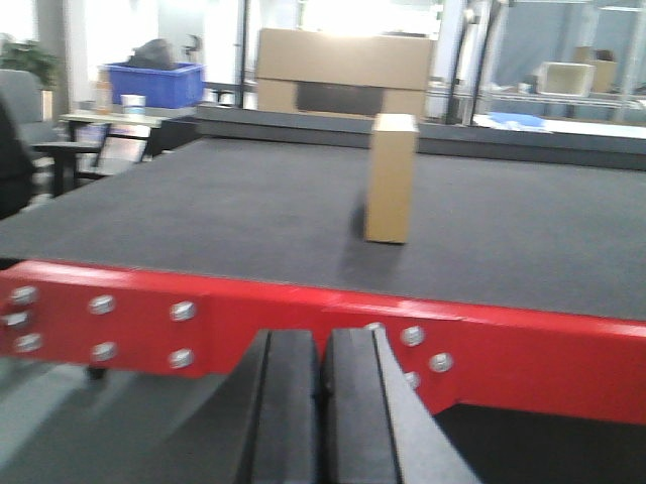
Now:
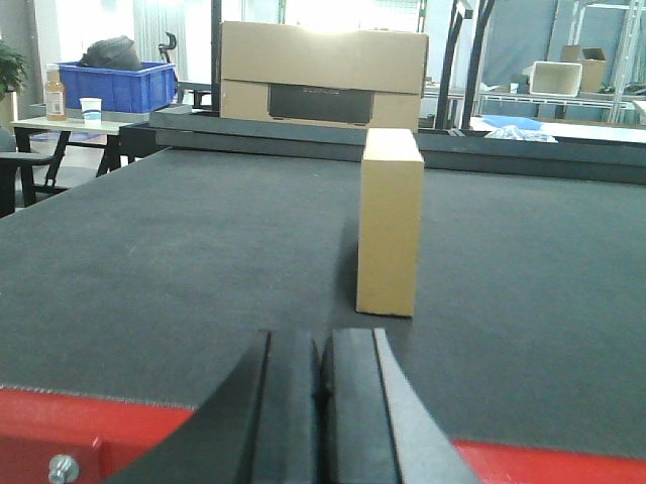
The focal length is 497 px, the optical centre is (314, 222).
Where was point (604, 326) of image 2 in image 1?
[563, 286]
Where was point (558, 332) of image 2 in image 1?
[522, 289]
